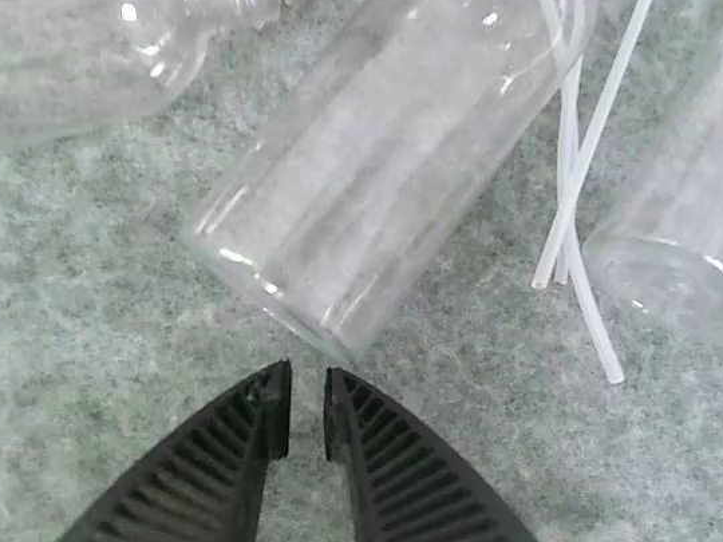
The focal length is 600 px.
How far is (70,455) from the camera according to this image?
0.412 feet

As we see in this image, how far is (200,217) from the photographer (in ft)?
0.435

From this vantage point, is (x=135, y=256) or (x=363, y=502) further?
(x=135, y=256)

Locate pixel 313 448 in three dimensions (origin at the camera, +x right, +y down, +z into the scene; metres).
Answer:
(-0.011, 0.040, 0.133)

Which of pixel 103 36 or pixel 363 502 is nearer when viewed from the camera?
pixel 363 502

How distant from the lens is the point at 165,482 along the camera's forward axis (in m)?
0.091

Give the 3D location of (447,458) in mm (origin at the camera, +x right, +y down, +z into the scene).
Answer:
(15, 32, 103)

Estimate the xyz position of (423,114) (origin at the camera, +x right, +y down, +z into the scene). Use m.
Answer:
(0.015, -0.037, 0.144)

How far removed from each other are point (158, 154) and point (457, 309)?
7.6 cm

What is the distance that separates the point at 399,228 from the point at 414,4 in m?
0.053

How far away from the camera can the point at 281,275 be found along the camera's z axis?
134 millimetres

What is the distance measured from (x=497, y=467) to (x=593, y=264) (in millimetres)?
54

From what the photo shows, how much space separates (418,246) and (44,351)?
0.084 metres

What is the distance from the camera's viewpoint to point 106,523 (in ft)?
0.270

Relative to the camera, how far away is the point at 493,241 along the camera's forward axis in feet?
0.474

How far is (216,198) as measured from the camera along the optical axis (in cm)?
13.4

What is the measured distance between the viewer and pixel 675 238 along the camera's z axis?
152 mm

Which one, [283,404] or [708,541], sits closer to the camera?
[283,404]

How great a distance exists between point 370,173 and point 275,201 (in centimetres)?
2.3

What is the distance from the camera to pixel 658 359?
149 mm

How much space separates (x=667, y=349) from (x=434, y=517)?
9.0 centimetres
